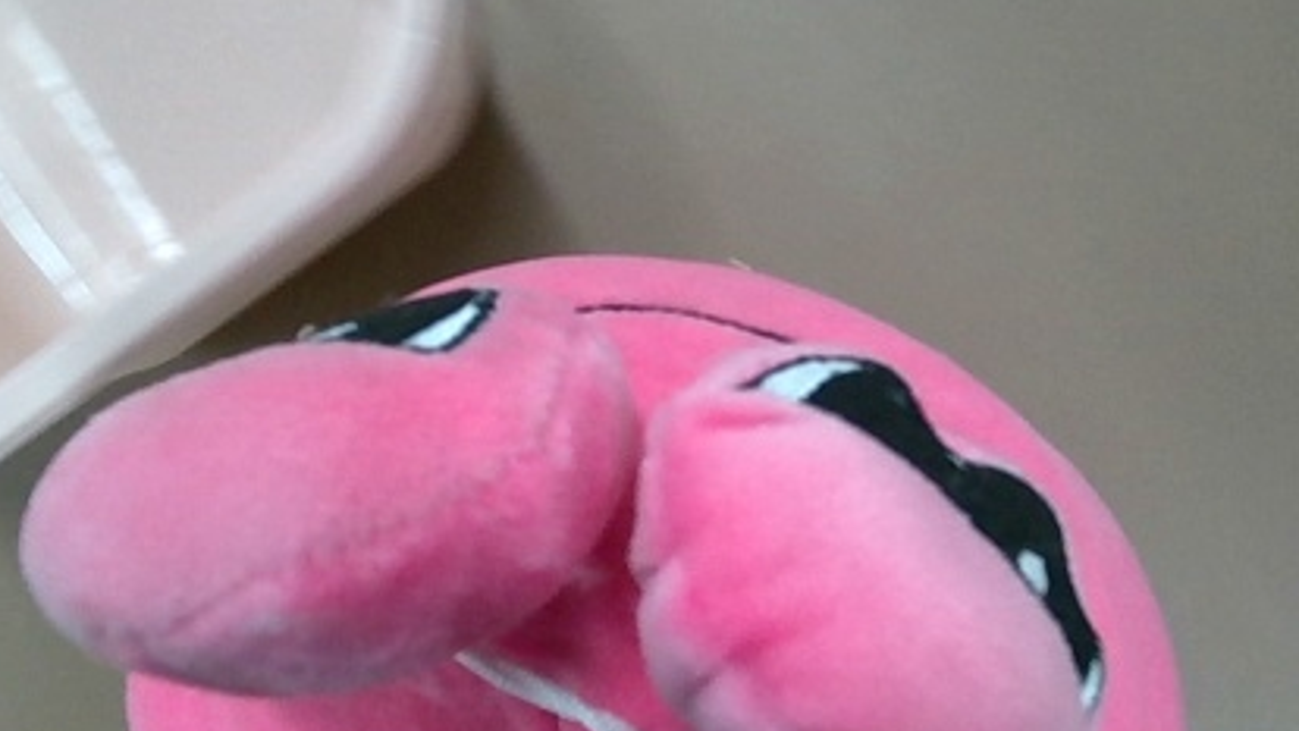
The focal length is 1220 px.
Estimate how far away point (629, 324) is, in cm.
18.1
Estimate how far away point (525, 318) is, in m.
0.159
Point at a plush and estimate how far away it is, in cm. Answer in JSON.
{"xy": [619, 531], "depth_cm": 15.2}
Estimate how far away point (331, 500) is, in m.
0.132
